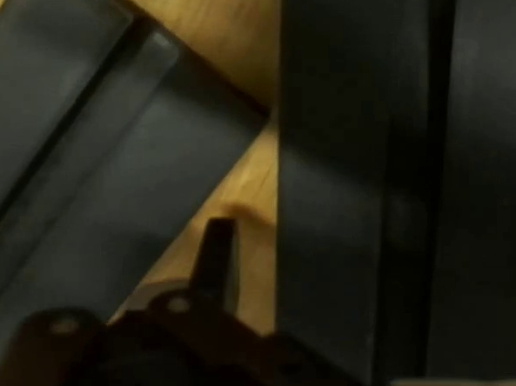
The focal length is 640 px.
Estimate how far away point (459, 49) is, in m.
0.142
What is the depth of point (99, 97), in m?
0.151
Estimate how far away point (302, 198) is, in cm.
15.1
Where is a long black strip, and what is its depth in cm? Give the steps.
Location: (340, 4)
Opposite edges: (280, 110), (387, 113)
Apparent size = sqrt((387 - 280)^2 + (113 - 110)^2) = 107 px
True size: about 2.4 cm
Depth = focal length * true size / apparent size = 640 * 2.4 / 107 = 14.4 cm
